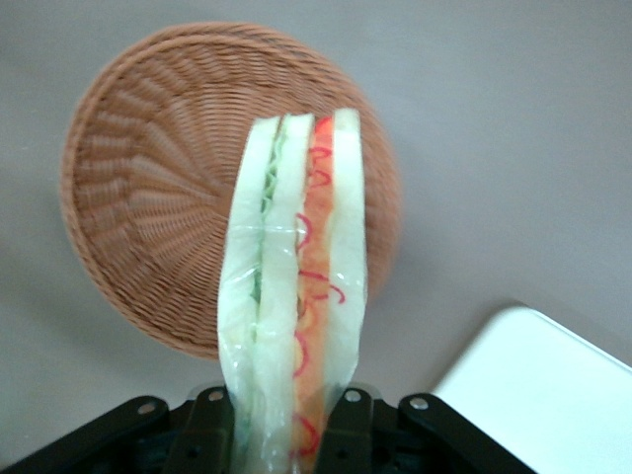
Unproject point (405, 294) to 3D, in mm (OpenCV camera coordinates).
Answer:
(89, 54, 392)

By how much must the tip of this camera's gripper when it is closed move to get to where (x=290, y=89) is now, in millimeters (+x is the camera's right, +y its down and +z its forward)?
(-12, -183, 164)

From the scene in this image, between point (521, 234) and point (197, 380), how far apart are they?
1.245 ft

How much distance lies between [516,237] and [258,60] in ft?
0.939

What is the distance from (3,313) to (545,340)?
1.929 feet

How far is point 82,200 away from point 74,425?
29.9cm

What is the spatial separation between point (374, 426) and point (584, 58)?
36.8 cm

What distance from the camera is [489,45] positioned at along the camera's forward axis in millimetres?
328

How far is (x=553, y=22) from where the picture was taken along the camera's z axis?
12.59 inches

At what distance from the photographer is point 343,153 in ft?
0.475

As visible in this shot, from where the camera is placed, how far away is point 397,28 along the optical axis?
32.8 centimetres

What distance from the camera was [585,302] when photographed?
1.256 feet

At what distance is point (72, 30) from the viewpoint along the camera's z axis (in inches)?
13.59

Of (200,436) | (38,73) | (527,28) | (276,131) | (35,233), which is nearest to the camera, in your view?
(200,436)

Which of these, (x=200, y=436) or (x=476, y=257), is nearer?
(x=200, y=436)

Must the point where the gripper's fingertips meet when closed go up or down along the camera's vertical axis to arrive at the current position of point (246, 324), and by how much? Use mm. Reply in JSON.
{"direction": "up", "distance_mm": 26}

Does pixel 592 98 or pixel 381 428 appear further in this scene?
pixel 592 98

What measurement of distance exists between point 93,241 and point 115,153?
0.083 meters

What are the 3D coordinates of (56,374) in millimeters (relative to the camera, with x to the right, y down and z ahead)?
(-305, 155, 443)

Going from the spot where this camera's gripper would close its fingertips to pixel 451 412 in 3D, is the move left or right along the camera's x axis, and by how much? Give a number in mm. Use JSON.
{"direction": "right", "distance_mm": 49}

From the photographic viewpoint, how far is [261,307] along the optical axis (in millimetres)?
122

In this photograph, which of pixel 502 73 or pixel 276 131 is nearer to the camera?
pixel 276 131

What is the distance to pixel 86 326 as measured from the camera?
16.73 inches

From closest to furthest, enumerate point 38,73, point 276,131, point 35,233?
point 276,131, point 38,73, point 35,233

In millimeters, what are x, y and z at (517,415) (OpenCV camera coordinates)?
(219, 191, 419)

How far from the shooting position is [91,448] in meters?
0.093

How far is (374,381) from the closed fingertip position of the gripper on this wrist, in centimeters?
28.6
